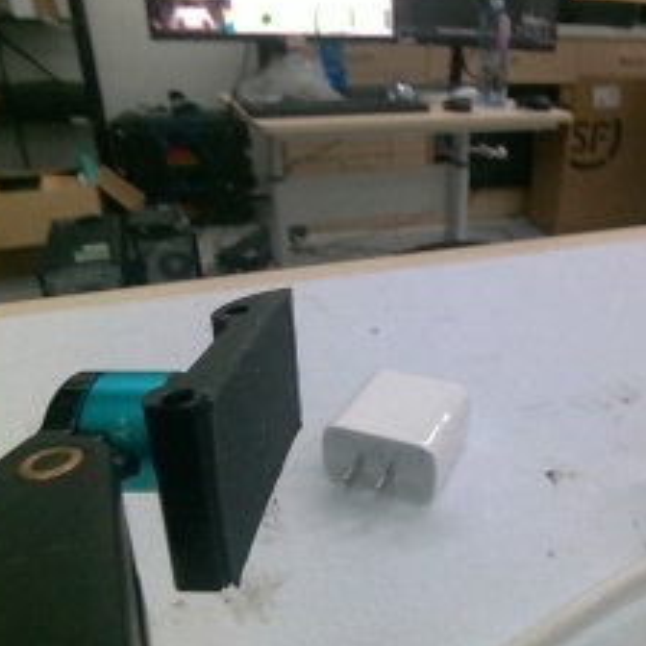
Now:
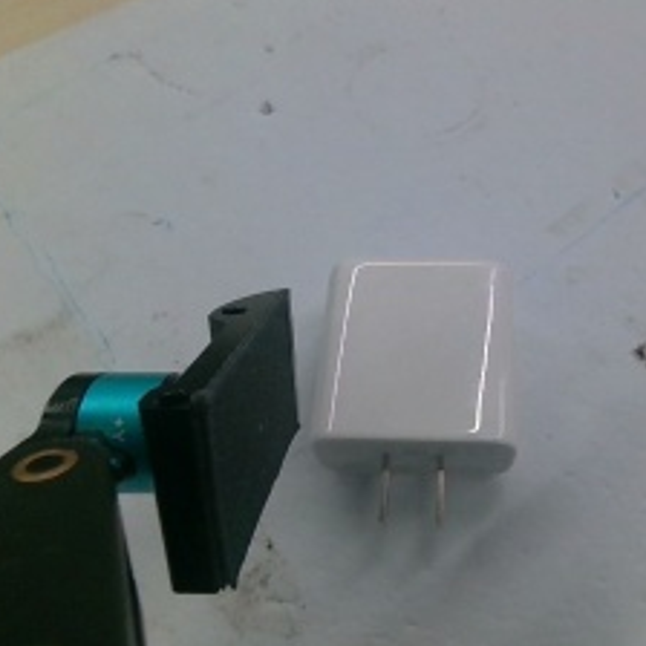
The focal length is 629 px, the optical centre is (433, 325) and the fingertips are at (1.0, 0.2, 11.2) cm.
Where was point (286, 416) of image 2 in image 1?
[289, 416]
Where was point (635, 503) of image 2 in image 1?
[512, 541]
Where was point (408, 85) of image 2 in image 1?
[461, 335]
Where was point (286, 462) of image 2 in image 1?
[289, 462]
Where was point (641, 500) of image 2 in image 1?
[517, 541]
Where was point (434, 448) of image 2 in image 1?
[391, 452]
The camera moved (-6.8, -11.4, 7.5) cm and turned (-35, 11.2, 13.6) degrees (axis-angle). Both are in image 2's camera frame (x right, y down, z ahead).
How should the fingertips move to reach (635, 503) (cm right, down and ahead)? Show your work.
Same point in image 1: (512, 541)
Lens distortion: small
Corrected for the turn = (512, 541) rotated by (35, -11.2, -13.6) degrees = (387, 137)
Shift in y = 137 - 503 = -366 px
Pixels from centre = 137 - 325 = -188 px
Depth = (focal length * move down - pixels from centre * move ahead) / shift = (629 * (-11.4) - (-188) * 7.5) / (-366) = (-7170.6 - (-1410)) / (-366) = -5760.6 / (-366) = 15.7 cm
Right of the camera = (x - centre x) * depth / focal length = (635 - 433) * 15.7 / 629 = 5.0 cm
Down from the camera = (y - centre y) * depth / focal length = (503 - 325) * 15.7 / 629 = 4.4 cm
From the fingertips = (right, down, depth) - fingertips = (5.0, 4.4, 15.7) - (1.0, 0.2, 11.2) = (4.0, 4.2, 4.5) cm
Would closing now pinch that exact spot? no
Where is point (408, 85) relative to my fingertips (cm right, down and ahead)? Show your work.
Same point in image 1: (461, 335)
Lens distortion: small
Corrected for the turn = (461, 335) rotated by (35, -11.2, -13.6) degrees = (275, -92)
Shift in y = -92 - 85 = -177 px
Pixels from centre = -92 - 325 = -417 px
Depth = (focal length * move down - pixels from centre * move ahead) / shift = (629 * (-11.4) - (-417) * 7.5) / (-177) = (-7170.6 - (-3127.5)) / (-177) = -4043.1 / (-177) = 22.8 cm
Right of the camera = (x - centre x) * depth / focal length = (408 - 433) * 22.8 / 629 = -0.9 cm
Down from the camera = (y - centre y) * depth / focal length = (85 - 325) * 22.8 / 629 = -8.7 cm
From the fingertips = (right, down, depth) - fingertips = (-0.9, -8.7, 22.8) - (1.0, 0.2, 11.2) = (-1.9, -8.9, 11.6) cm
Would closing now pinch that exact spot? no
